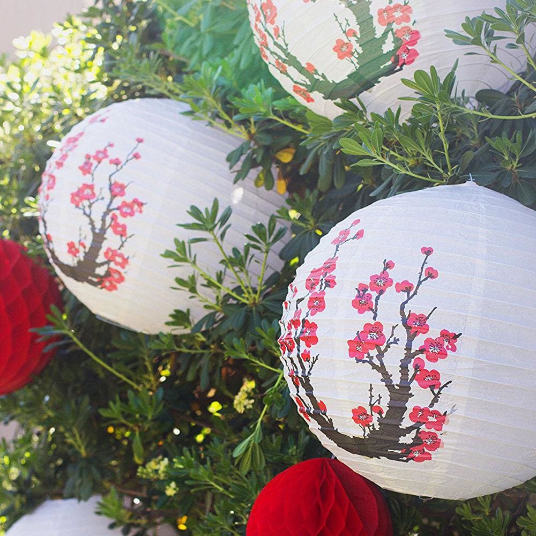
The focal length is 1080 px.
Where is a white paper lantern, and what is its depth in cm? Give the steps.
Location: (140, 208)
Opposite edges: (89, 306), (190, 118)
Size in pixels = sqrt((190 - 89)**2 + (306 - 118)**2) = 213 px
Real size ~ 27.9 cm
Distance = focal length * real size / size in pixels = 1080 * 27.9 / 213 = 141.5 cm
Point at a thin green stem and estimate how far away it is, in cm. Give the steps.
Location: (99, 359)
Opposite edges: (64, 331), (139, 390)
Size in pixels = sqrt((139 - 64)**2 + (390 - 331)**2) = 95 px
Real size ~ 13.9 cm
Distance = focal length * real size / size in pixels = 1080 * 13.9 / 95 = 158.0 cm
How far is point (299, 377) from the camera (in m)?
1.130
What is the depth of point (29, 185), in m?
1.794
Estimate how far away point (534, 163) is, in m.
1.198
